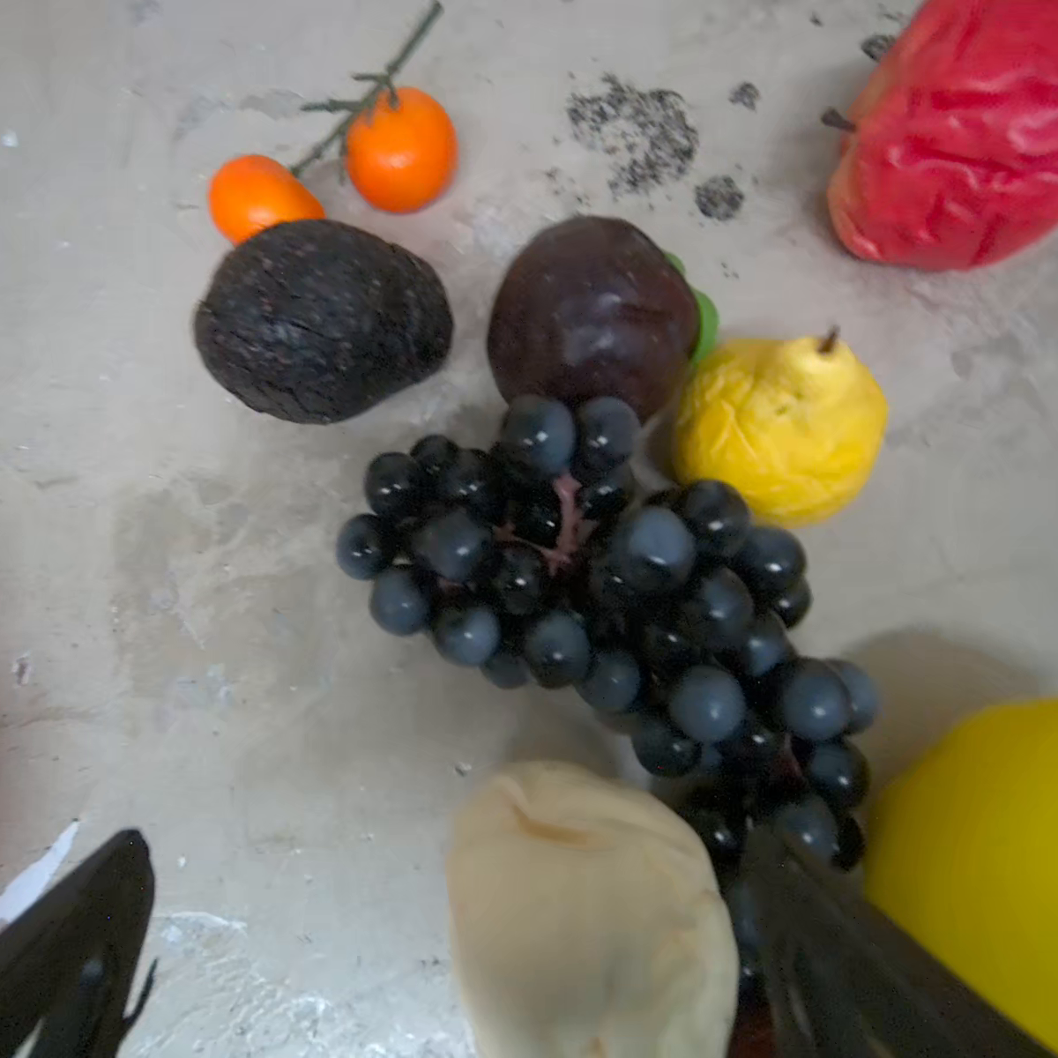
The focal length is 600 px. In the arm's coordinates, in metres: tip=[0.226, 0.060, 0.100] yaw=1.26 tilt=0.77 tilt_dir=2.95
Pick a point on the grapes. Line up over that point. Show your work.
Grapes: pixel (598, 587)
Going straight down, the gripper lands at: (461, 819)
Error right in the image: about 0.036 m
Error up in the image: about 0.051 m
Image right, in the arm's axes = (cos(yaw), sin(yaw)) = (cos(1.26), sin(1.26)) = (0.306, 0.952)
Image up, in the arm's axes = (-sin(yaw), cos(yaw)) = (-0.952, 0.306)
Move = error right * image right + error up * image up = 0.036 * (0.306, 0.952) + 0.051 * (-0.952, 0.306) = (-0.038, 0.050) m
Goal = tip + move = (0.226, 0.060) + (-0.038, 0.050) = (0.188, 0.110) m
Distance to move = sqrt((-0.038)^2 + 0.050^2) = 0.063 m
Lined up to begin with (within 0.02 m)? 0.063 >= 0.02, so no
